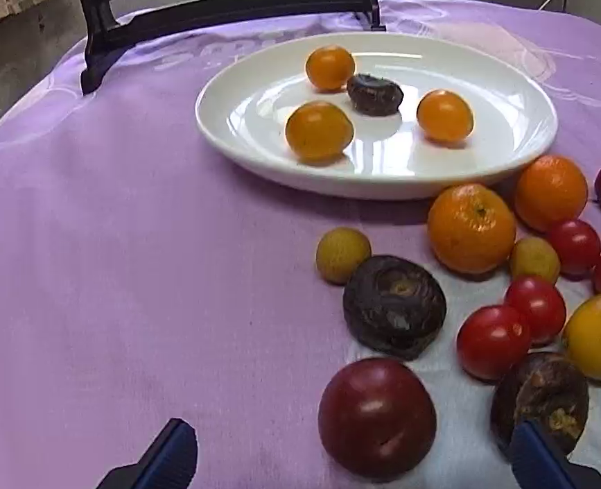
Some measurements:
I want to know how far the surface at [283, 354] is from the camera. [inches] Digits only.
Answer: 7.0
Note to self: check how much farther the surface at [226, 62] is from the camera than the surface at [399, 196]. [inches] Digits only.
Answer: 7.7
Guess how far the surface at [324, 84] is from the lens. [inches] Digits only.
Answer: 13.1
The surface at [170, 303] from the surface at [399, 196], distance in inches? Digits only.
Answer: 5.0
So which is further, the surface at [170, 303] or the surface at [385, 134]?
Answer: surface at [385, 134]
Looking at this photo, what's the depth of the surface at [247, 226] in inches? Digits only.
Answer: 9.3
